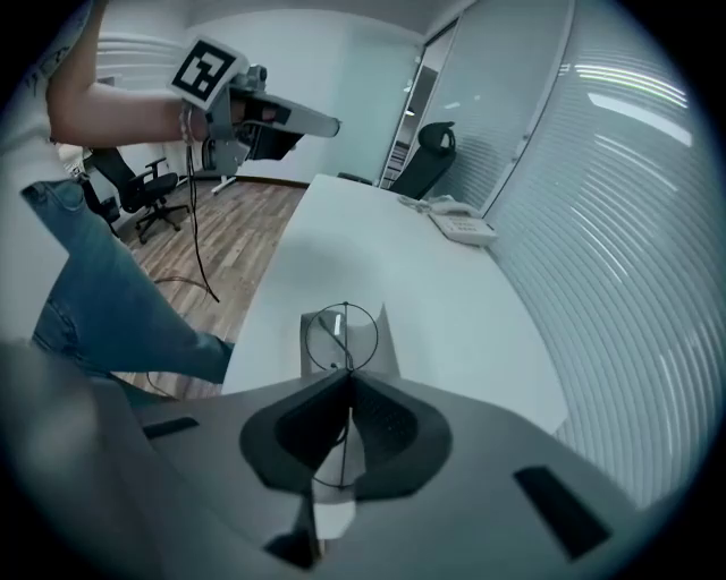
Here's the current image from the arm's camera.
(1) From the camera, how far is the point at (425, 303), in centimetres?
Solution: It's about 26.1 cm away.
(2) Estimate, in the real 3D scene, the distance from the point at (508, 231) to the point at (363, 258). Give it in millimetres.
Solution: That's roughly 539 mm.
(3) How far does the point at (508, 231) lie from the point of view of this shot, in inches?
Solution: Maybe 17.8 in.
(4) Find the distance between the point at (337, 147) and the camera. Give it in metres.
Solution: I'd say 1.833 m.
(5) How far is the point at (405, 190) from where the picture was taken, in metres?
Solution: I'd say 0.841 m.
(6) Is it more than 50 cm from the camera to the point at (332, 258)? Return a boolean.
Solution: false
